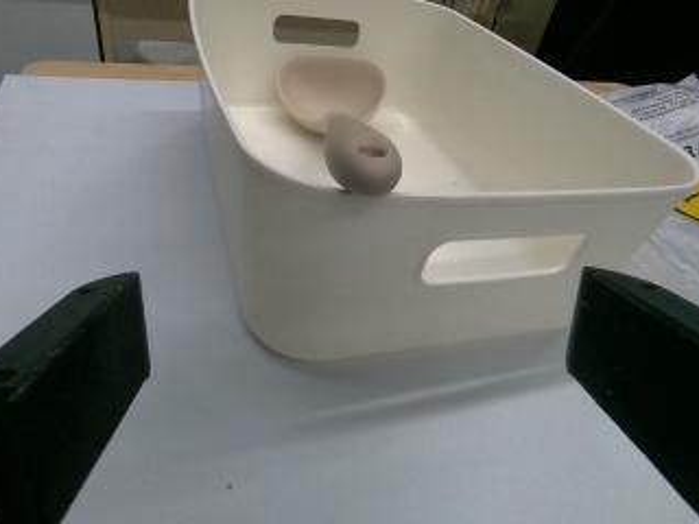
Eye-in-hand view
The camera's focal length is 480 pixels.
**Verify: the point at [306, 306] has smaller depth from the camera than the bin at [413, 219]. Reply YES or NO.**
NO

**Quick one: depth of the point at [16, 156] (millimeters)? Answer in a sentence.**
The z-distance from the camera to the point at [16, 156] is 277 millimeters.

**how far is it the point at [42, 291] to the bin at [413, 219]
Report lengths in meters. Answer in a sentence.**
The point at [42, 291] and the bin at [413, 219] are 0.172 meters apart.

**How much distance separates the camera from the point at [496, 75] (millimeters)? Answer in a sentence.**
The point at [496, 75] sits 330 millimeters from the camera.

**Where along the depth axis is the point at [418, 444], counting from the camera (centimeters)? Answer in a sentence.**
Measured from the camera, the point at [418, 444] is 19.2 centimeters away.

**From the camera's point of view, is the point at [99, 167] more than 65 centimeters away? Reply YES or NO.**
NO

